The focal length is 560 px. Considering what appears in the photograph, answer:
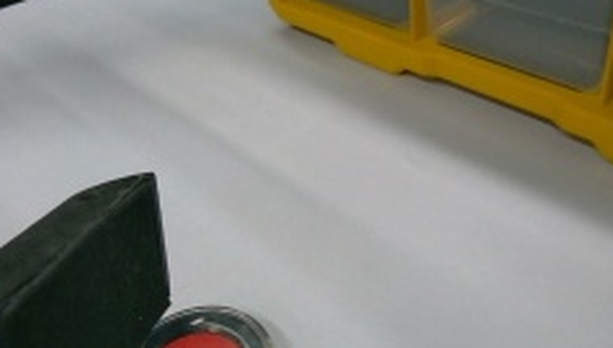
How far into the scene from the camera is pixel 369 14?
359mm

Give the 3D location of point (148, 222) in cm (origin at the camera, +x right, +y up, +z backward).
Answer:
(-2.4, -0.7, -9.0)

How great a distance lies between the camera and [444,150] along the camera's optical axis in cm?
28.5

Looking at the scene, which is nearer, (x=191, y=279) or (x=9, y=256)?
(x=9, y=256)

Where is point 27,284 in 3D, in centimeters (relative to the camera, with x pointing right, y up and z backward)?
(-3.0, -1.2, -6.6)

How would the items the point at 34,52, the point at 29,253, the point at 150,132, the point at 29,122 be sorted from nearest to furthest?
the point at 29,253 < the point at 150,132 < the point at 29,122 < the point at 34,52

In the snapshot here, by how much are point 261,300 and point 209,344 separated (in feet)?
0.087

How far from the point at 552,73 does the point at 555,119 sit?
0.079 ft

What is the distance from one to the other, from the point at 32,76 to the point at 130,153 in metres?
0.148

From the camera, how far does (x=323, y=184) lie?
28.1cm

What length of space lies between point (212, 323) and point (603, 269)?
0.510 ft

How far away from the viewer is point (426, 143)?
0.959 feet

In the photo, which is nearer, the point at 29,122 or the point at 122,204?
the point at 122,204

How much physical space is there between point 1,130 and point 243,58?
0.510 feet

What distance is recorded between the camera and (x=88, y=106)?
38.0 centimetres

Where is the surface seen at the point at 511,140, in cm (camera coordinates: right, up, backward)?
(10.7, 1.8, -28.1)

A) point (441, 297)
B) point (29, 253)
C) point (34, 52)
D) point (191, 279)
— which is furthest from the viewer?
point (34, 52)

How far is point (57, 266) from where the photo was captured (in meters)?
0.070

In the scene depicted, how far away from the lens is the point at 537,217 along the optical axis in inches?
9.37

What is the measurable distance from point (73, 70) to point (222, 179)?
0.623 feet

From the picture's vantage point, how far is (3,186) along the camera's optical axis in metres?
0.326

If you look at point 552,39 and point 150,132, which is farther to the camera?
point 150,132

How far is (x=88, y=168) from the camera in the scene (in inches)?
12.81
